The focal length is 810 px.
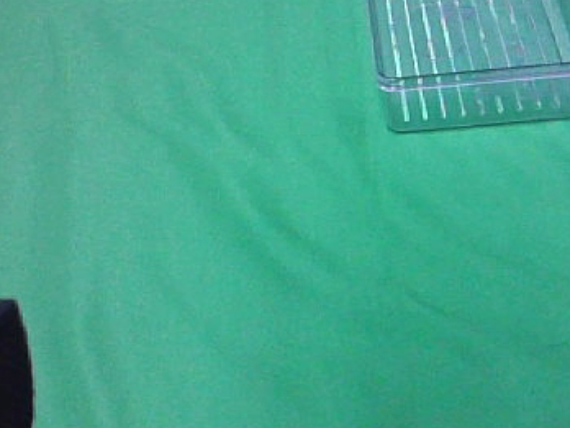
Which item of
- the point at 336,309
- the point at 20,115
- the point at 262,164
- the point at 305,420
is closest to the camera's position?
the point at 305,420

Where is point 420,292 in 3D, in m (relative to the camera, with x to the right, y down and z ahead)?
(0.067, 0.039, 0.399)

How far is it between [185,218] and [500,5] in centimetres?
24.4

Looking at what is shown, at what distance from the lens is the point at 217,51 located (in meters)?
0.507

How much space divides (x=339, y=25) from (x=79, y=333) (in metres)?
0.244

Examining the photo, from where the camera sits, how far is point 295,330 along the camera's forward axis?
15.57 inches

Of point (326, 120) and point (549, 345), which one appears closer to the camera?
point (549, 345)

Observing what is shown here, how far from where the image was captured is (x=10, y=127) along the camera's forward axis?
1.602 feet

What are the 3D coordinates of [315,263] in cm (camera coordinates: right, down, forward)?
(1.6, 2.5, 41.4)

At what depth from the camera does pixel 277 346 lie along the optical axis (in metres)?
0.392

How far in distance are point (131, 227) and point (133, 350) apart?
70mm

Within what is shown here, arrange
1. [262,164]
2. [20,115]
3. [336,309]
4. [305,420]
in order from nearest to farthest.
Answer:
[305,420], [336,309], [262,164], [20,115]

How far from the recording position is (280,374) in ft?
1.262

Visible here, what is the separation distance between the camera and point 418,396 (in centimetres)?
37.1

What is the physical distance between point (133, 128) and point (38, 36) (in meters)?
0.109

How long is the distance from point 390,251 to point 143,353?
0.425ft

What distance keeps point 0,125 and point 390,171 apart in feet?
0.760

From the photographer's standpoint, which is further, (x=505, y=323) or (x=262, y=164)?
(x=262, y=164)

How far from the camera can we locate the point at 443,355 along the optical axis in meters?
0.380

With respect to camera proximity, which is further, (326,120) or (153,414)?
(326,120)

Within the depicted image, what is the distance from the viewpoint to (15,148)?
479 millimetres

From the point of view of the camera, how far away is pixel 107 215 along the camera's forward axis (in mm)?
445

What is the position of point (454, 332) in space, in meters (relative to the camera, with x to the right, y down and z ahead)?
(0.081, 0.056, 0.386)
